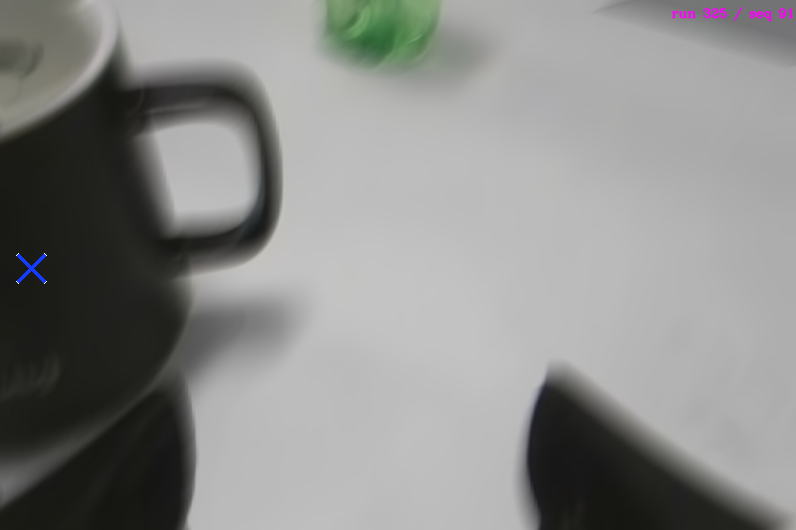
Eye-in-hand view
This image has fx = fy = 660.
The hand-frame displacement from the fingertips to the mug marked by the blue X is 6.6 centimetres left, 2.3 centimetres up and 2.6 centimetres forward.
